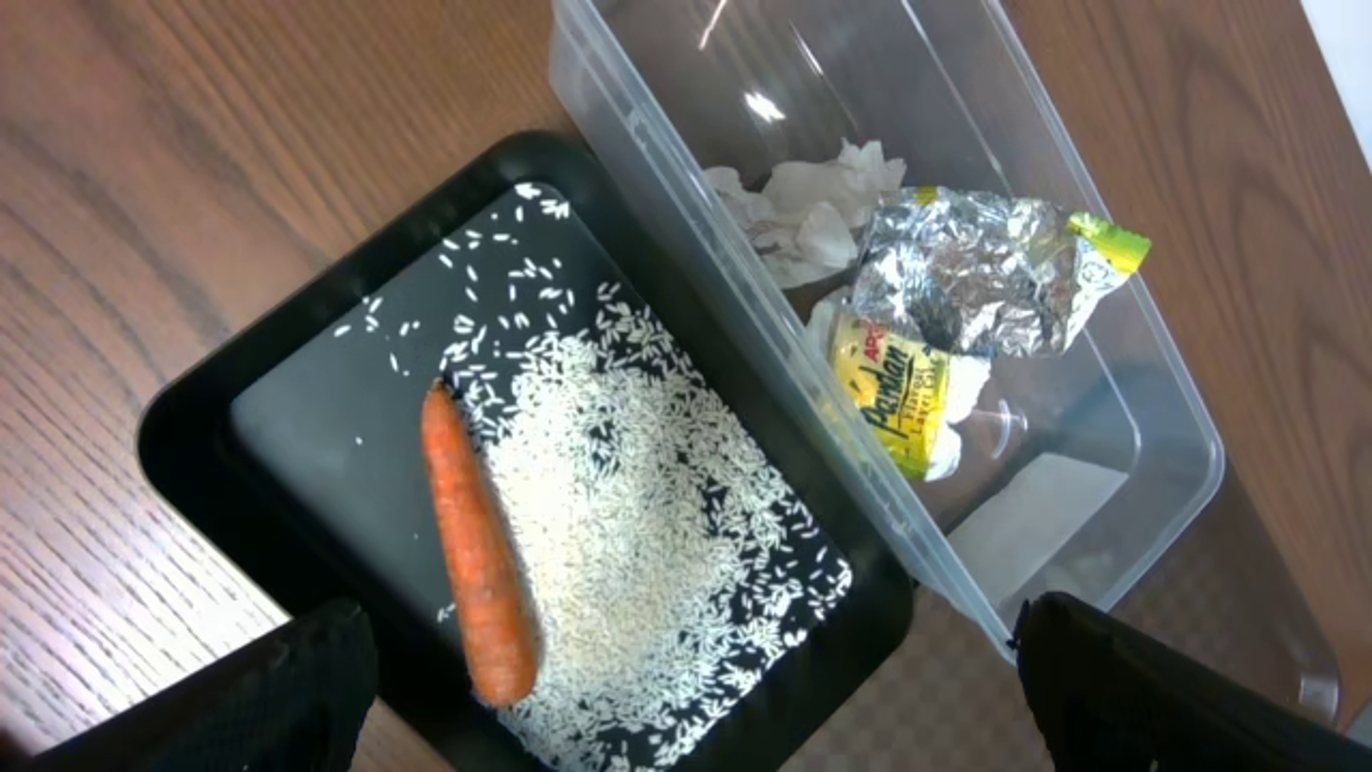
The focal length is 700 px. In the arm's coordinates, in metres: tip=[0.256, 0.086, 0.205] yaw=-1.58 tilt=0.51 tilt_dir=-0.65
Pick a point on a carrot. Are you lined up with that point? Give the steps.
Carrot: pixel (479, 554)
Spot straight below the gripper: (530, 441)
Gap right in the picture ~ -0.022 m
Gap up in the picture ~ -0.041 m
Picture right, in the arm's axes = (cos(yaw), sin(yaw)) = (cos(-1.58), sin(-1.58)) = (-0.009, -1.000)
Picture up, in the arm's axes = (-sin(yaw), cos(yaw)) = (1.000, -0.009)
Move = gap right * picture right + gap up * picture up = -0.022 * (-0.009, -1.000) + (-0.041) * (1.000, -0.009) = (-0.041, 0.022) m
New position = tip + move = (0.256, 0.086) + (-0.041, 0.022) = (0.215, 0.108) m
Distance to move = sqrt((-0.041)**2 + 0.022**2) = 0.047 m
Lined up (within 0.02 m)? 0.047 >= 0.02, so no
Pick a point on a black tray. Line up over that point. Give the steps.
Black tray: pixel (311, 560)
Spot straight below the gripper: (530, 441)
Gap right in the picture ~ -0.085 m
Gap up in the picture ~ -0.045 m
Picture right, in the arm's axes = (cos(yaw), sin(yaw)) = (cos(-1.58), sin(-1.58)) = (-0.009, -1.000)
Picture up, in the arm's axes = (-sin(yaw), cos(yaw)) = (1.000, -0.009)
Move = gap right * picture right + gap up * picture up = -0.085 * (-0.009, -1.000) + (-0.045) * (1.000, -0.009) = (-0.044, 0.085) m
New position = tip + move = (0.256, 0.086) + (-0.044, 0.085) = (0.212, 0.171) m
Distance to move = sqrt((-0.044)**2 + 0.085**2) = 0.096 m
Lined up before moving (within 0.02 m)? 0.096 >= 0.02, so no
